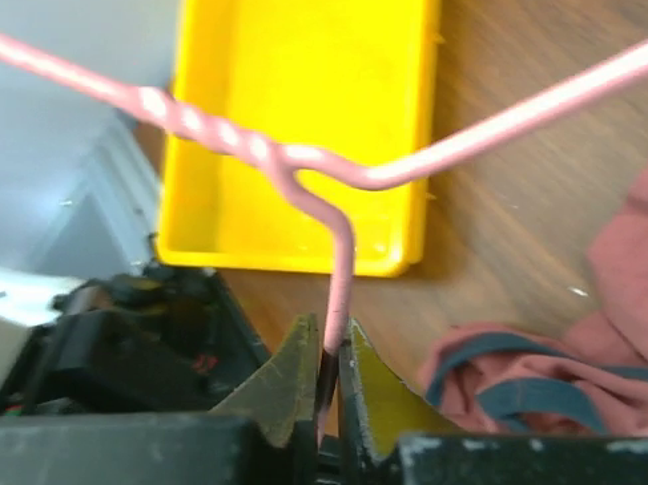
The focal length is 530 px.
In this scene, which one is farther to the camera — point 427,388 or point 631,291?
point 427,388

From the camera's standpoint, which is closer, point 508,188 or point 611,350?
point 611,350

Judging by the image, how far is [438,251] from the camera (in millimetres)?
395

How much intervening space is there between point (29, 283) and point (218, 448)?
1.350 ft

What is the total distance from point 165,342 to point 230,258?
9.2cm

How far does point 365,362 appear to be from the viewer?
104mm

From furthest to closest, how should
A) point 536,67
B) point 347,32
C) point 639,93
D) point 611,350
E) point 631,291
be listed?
point 347,32
point 536,67
point 639,93
point 611,350
point 631,291

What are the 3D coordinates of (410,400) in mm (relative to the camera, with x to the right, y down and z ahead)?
(14, 26, 84)

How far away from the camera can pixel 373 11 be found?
456 mm

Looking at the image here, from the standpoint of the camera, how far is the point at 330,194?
452mm

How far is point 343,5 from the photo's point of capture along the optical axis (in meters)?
0.474

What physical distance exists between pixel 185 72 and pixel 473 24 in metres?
0.258

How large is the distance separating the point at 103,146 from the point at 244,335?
33.3cm

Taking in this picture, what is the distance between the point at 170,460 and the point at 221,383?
46.7 centimetres

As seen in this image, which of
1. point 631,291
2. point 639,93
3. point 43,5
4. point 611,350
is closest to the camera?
point 631,291

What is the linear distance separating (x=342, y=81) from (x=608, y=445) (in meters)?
0.459

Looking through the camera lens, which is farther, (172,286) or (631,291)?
(172,286)

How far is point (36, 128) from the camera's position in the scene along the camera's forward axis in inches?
23.03

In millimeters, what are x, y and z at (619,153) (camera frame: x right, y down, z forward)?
(192, -58, 336)

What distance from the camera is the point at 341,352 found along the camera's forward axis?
112 millimetres

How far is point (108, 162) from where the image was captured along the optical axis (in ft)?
2.109

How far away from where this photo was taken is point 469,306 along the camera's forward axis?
376 mm

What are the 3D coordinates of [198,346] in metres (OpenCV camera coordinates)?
(-0.115, 0.096, 0.480)
